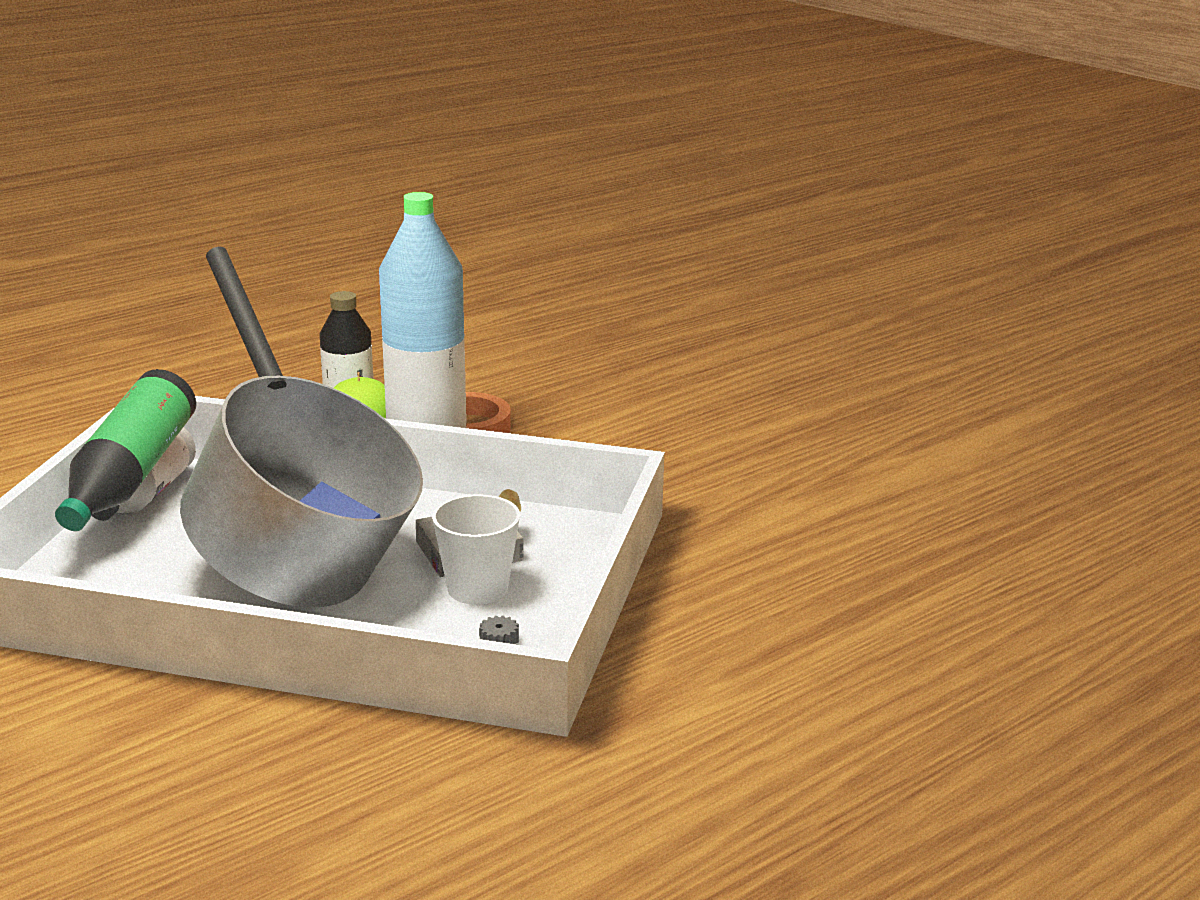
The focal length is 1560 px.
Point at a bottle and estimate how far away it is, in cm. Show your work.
Position in the image: (126, 446)
Opposite edges: (96, 431), (148, 473)
Size in the image = sqrt((148 - 96)^2 + (473 - 431)^2) = 67 px
Physical size ≈ 6.5 cm
Depth = focal length * physical size / size in the image = 1560 * 6.5 / 67 = 151.3 cm
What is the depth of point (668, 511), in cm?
165.8
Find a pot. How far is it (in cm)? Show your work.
Position in the image: (294, 459)
Opposite edges: (181, 517), (322, 384)
Size in the image = sqrt((322 - 181)^2 + (517 - 384)^2) = 194 px
Physical size ≈ 19.3 cm
Depth = focal length * physical size / size in the image = 1560 * 19.3 / 194 = 155.2 cm
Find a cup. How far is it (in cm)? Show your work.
Position in the image: (476, 556)
Opposite edges: (476, 495), (476, 604)
Size in the image = 604 - 495 = 109 px
Physical size ≈ 10.7 cm
Depth = focal length * physical size / size in the image = 1560 * 10.7 / 109 = 153.1 cm
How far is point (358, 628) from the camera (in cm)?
130.6
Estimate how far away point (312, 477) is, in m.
1.576
